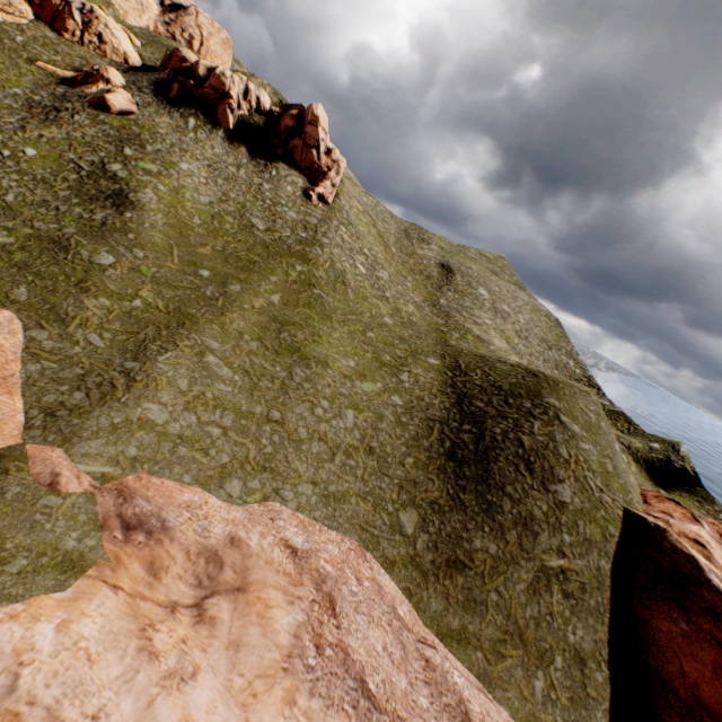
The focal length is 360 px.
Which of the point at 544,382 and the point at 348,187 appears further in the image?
the point at 348,187

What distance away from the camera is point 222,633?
44.7 feet

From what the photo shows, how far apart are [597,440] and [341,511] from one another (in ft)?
67.6

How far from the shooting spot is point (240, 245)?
33.5 metres

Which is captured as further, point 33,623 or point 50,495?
point 50,495

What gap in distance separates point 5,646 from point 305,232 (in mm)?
35993

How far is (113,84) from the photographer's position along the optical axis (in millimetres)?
39812

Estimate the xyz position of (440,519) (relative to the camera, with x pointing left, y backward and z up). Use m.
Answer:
(-4.80, -21.78, -9.56)

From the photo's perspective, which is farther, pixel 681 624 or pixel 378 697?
pixel 681 624

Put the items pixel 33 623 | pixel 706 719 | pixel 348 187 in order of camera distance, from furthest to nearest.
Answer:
pixel 348 187 > pixel 706 719 > pixel 33 623

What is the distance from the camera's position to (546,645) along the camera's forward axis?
63.3ft

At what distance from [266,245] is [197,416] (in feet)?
68.0

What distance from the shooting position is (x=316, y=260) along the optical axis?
36.2 meters

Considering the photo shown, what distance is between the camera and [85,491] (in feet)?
50.2

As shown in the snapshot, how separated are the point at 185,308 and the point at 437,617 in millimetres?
24358

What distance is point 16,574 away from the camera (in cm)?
1273

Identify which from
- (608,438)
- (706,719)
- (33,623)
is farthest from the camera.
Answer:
(608,438)

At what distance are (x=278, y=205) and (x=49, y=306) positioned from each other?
2555 centimetres

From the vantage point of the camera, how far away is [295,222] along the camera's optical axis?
39.5 metres

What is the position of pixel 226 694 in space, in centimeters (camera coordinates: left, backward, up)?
(456, -1220, -1127)

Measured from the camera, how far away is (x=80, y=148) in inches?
1276

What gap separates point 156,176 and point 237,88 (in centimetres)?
1854

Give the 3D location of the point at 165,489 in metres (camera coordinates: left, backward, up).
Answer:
(9.02, -16.64, -5.90)
